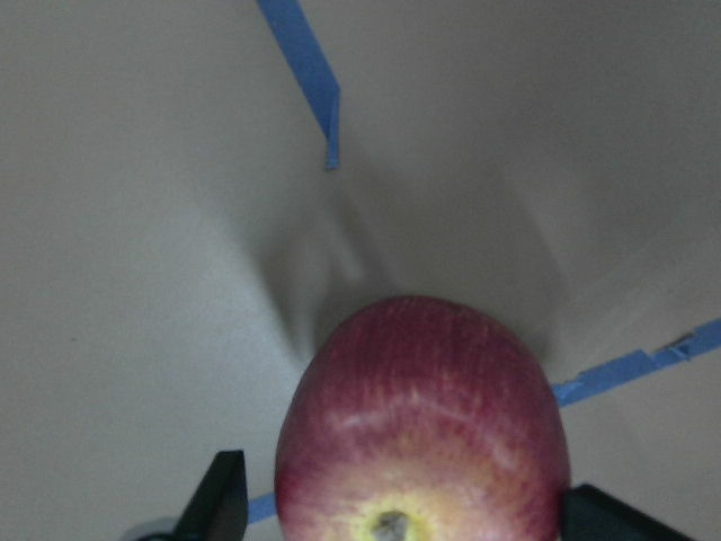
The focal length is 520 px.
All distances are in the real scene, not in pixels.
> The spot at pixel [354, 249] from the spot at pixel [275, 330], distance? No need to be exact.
4 cm
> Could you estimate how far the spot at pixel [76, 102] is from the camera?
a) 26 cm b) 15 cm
b) 15 cm
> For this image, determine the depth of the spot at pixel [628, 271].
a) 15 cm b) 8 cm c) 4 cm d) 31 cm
a) 15 cm
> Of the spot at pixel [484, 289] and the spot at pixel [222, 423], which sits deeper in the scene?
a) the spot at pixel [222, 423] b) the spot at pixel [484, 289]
a) the spot at pixel [222, 423]
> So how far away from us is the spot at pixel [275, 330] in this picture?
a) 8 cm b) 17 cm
b) 17 cm
